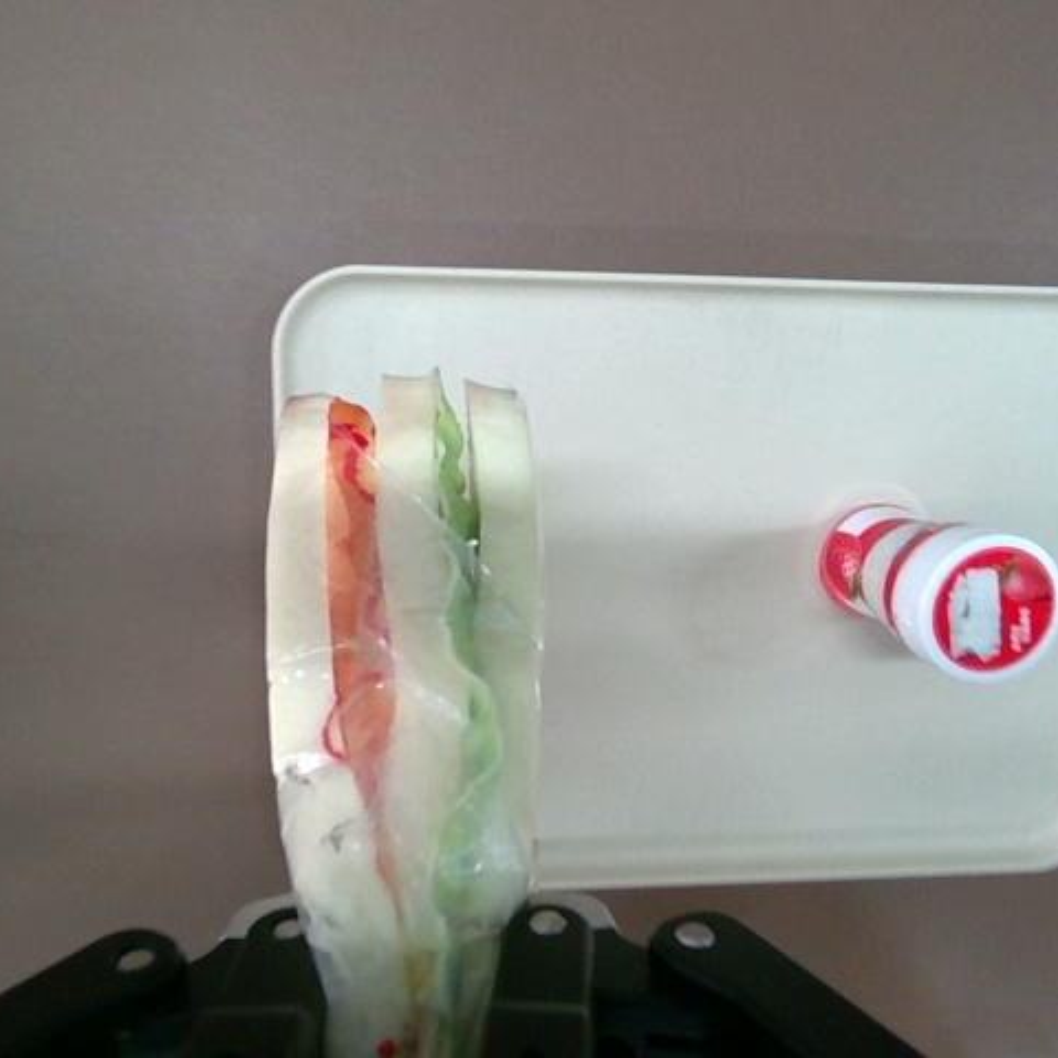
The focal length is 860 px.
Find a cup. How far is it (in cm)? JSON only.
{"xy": [944, 596], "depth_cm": 30.5}
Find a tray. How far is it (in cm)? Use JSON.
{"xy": [697, 849], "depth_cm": 39.5}
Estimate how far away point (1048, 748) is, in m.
0.404
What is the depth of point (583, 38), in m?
0.330
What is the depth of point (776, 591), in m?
0.375
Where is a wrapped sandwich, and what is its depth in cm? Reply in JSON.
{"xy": [404, 726], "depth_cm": 11.4}
